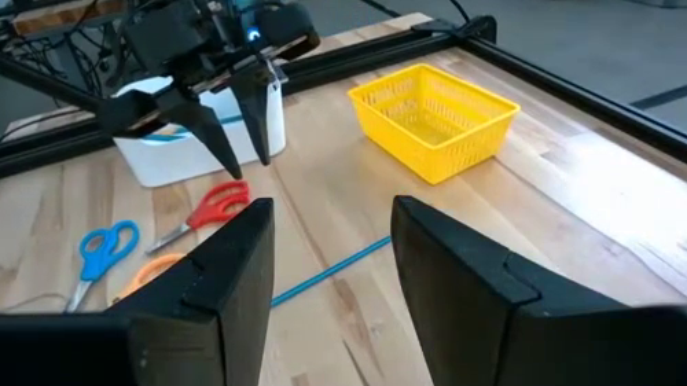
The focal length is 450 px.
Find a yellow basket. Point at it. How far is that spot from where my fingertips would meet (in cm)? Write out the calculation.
Where the fingertips would meet: pixel (343, 221), depth ≈ 10.9 cm
Yellow basket: pixel (432, 118), depth ≈ 54.1 cm
Ahead = object depth - fingertip depth = 54.1 - 10.9 = 43.2 cm
Right of the fingertips ≈ 14.9 cm
Down from the fingertips ≈ -5.0 cm
Distance = √(ahead² + right² + down²) = √(43.2² + 14.9² + (-5.0)²) = 46.0 cm
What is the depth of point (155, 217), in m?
0.473
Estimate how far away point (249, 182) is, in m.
0.499
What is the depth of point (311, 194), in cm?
46.7
